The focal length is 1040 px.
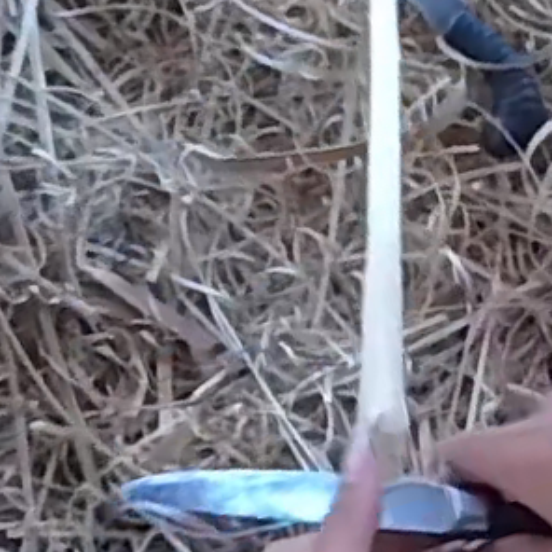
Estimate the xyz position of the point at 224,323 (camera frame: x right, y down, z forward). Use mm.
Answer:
(-37, 33, 775)

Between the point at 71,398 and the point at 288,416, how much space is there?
16.6 cm

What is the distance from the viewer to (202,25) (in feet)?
2.96

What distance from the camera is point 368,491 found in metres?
0.39

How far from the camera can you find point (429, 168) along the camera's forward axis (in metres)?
0.77

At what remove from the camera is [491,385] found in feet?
2.45

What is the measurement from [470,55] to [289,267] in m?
0.23

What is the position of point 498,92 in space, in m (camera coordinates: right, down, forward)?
(0.175, -0.144, 0.798)

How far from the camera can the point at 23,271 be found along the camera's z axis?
81.1 cm

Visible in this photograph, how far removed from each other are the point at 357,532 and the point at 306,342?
400 millimetres

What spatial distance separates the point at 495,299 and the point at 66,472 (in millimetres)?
338

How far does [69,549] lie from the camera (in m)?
0.76

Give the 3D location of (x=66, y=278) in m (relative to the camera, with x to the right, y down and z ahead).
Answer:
(-0.159, 0.000, 0.813)

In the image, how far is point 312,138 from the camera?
33.33 inches

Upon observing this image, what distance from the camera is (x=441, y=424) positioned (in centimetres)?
75.3

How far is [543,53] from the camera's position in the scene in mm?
824
